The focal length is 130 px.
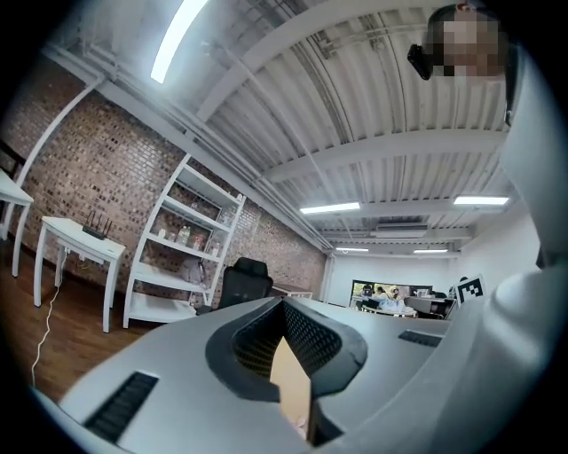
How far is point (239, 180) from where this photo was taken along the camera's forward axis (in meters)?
2.611

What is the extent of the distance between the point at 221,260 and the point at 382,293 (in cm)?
440.4

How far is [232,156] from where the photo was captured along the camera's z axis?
6.680 feet

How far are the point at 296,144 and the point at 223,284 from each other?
218.5 cm

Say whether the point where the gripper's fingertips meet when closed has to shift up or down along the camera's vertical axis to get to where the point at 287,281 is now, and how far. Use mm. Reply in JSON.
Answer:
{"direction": "down", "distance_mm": 1579}

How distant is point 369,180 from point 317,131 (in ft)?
4.425

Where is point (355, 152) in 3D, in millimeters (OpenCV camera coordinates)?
(961, -1026, 1565)

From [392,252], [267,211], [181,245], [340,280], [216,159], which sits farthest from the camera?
[340,280]

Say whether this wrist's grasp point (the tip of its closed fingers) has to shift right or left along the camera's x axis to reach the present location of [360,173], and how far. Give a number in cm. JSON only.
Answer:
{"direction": "right", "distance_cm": 134.4}

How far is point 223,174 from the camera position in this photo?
2.315 meters

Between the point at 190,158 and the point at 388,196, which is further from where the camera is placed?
the point at 388,196

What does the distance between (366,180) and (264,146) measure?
6.458ft

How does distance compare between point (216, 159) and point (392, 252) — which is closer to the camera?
point (216, 159)

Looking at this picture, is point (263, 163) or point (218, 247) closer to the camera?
point (218, 247)

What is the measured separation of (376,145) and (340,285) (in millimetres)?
5716

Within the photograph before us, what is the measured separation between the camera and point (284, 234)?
3.837 metres

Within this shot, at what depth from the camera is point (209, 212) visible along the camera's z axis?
2.122 metres

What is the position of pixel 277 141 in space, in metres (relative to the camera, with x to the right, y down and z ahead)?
(-0.117, -1.406, 1.974)

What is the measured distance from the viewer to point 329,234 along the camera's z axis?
4.983 meters

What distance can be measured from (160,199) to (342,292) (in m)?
6.602

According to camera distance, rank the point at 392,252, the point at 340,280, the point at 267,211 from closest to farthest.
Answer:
the point at 267,211 < the point at 392,252 < the point at 340,280

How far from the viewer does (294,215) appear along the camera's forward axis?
3.501 metres

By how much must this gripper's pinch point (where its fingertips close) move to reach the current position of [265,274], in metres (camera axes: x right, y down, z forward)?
(-0.196, 0.418, 1.190)

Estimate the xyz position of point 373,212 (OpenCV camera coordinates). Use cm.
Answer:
(202.4, -34.7, 274.9)

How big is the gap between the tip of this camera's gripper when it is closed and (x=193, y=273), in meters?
1.793

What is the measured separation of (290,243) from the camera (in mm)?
4084

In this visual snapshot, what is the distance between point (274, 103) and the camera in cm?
109.9
